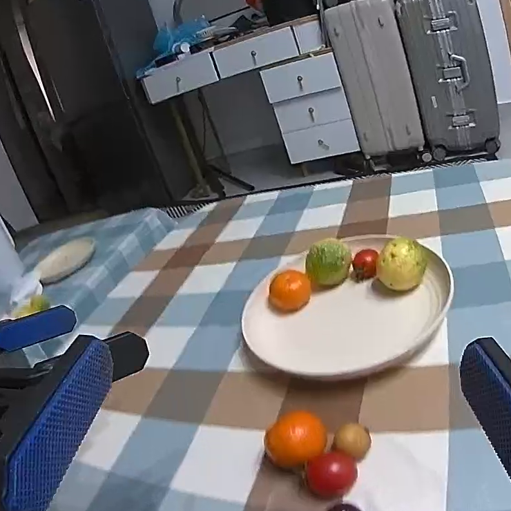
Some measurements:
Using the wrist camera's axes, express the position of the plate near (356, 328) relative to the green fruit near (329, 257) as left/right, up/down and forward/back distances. Right by 2.0 cm; down by 6.1 cm; back by 5.2 cm
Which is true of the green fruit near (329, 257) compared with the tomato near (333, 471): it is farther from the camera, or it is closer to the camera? Farther
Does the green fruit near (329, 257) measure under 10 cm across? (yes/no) Yes
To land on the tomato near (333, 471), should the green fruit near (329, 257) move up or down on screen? Down
